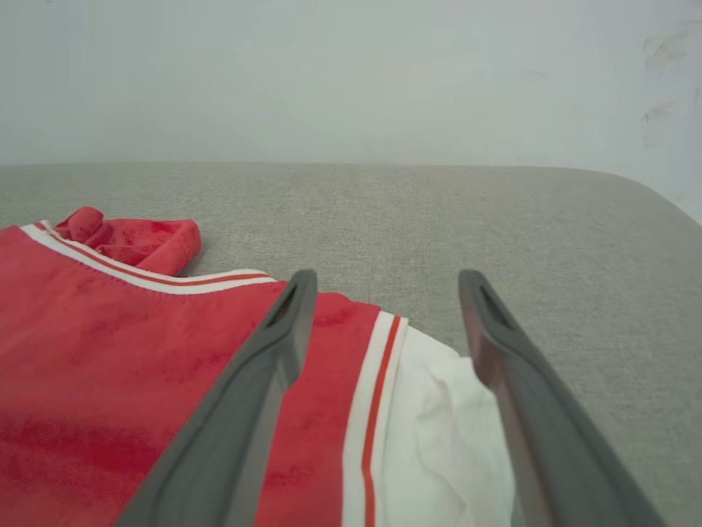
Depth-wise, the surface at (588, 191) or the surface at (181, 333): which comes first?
Between the surface at (588, 191) and the surface at (181, 333), the one more in the foreground is the surface at (181, 333).

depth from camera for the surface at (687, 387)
The depth of the surface at (687, 387) is 17.0 cm.

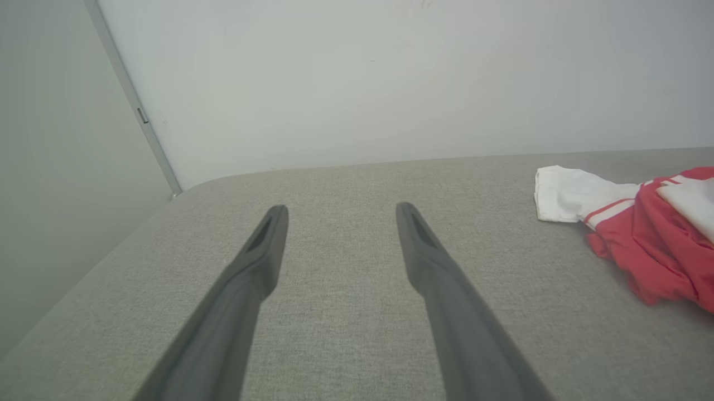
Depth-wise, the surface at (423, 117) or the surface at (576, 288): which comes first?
Between the surface at (423, 117) and the surface at (576, 288), the one more in the foreground is the surface at (576, 288).

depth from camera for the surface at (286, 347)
The depth of the surface at (286, 347) is 20.6 cm.

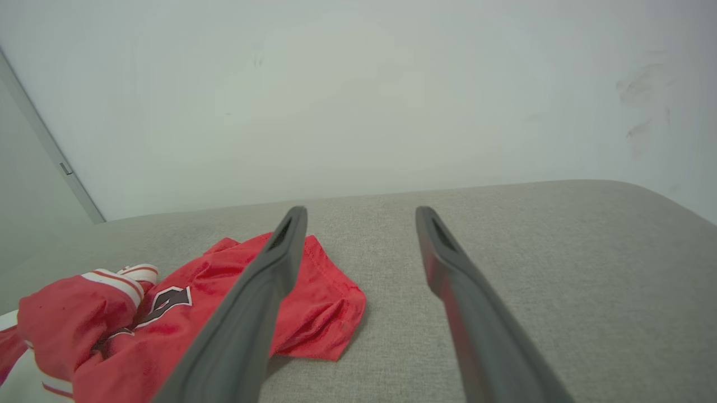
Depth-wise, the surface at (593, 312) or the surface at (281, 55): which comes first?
Between the surface at (593, 312) and the surface at (281, 55), the one more in the foreground is the surface at (593, 312).

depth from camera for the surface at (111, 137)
The depth of the surface at (111, 137) is 69.7 cm.

